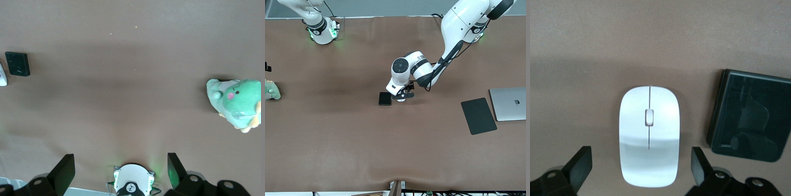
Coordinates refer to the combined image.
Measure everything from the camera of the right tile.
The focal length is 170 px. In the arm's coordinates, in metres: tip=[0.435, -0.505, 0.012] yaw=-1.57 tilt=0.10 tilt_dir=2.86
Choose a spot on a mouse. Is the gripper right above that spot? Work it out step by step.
Mouse: at (649, 136)
Where the gripper would land: (641, 157)
Offset right in the picture ≈ 0.009 m
Offset up in the picture ≈ 0.024 m
Picture right, in the arm's axes = (cos(yaw), sin(yaw)) = (cos(-1.57), sin(-1.57)) = (0.001, -1.000)
Picture up, in the arm's axes = (-sin(yaw), cos(yaw)) = (1.000, 0.001)
Move = offset right × picture right + offset up × picture up = 0.009 × (0.001, -1.000) + 0.024 × (1.000, 0.001) = (0.024, -0.009) m
Goal = tip + move = (0.435, -0.505) + (0.024, -0.009) = (0.459, -0.514) m
Length of the move = √(0.024² + (-0.009)²) = 0.026 m
Lined up (within 0.02 m)? 0.026 ≥ 0.02, so no
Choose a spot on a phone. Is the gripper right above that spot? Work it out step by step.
Phone: at (749, 115)
Where the gripper would land: (641, 157)
Offset right in the picture ≈ 0.103 m
Offset up in the picture ≈ 0.039 m
Picture right, in the arm's axes = (cos(yaw), sin(yaw)) = (cos(-1.57), sin(-1.57)) = (0.001, -1.000)
Picture up, in the arm's axes = (-sin(yaw), cos(yaw)) = (1.000, 0.001)
Move = offset right × picture right + offset up × picture up = 0.103 × (0.001, -1.000) + 0.039 × (1.000, 0.001) = (0.039, -0.103) m
Goal = tip + move = (0.435, -0.505) + (0.039, -0.103) = (0.474, -0.608) m
Length of the move = √(0.039² + (-0.103)²) = 0.110 m
Lined up (within 0.02 m)? 0.110 ≥ 0.02, so no
